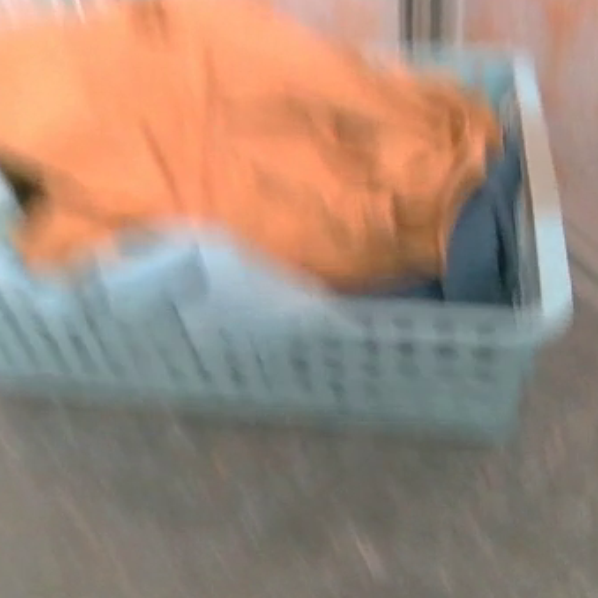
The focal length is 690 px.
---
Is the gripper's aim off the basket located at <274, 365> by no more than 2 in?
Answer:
No
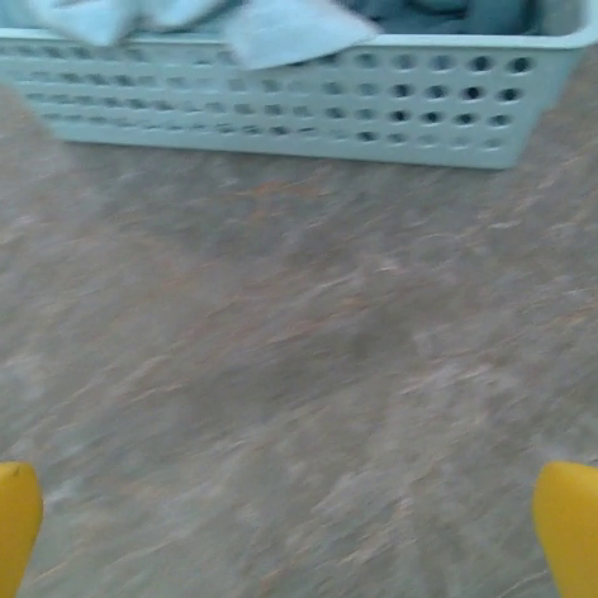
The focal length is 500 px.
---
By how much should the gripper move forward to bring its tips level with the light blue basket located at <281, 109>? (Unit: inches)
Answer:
7.4 in
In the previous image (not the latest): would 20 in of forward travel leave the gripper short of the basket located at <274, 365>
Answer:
No
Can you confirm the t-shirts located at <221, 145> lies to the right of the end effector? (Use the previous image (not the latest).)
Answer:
No
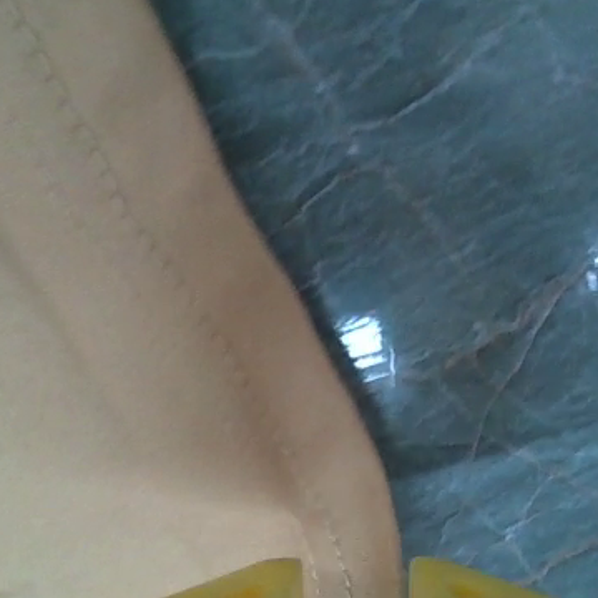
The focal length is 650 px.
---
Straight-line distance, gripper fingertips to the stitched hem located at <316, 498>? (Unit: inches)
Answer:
0.6 in
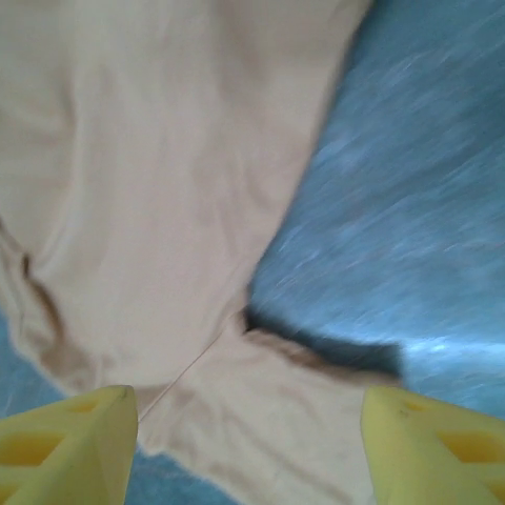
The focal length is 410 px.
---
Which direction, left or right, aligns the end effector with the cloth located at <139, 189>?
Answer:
Left
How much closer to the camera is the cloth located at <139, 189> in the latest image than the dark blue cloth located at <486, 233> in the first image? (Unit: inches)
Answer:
4.0 in
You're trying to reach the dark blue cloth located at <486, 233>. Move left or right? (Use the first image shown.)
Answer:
Right
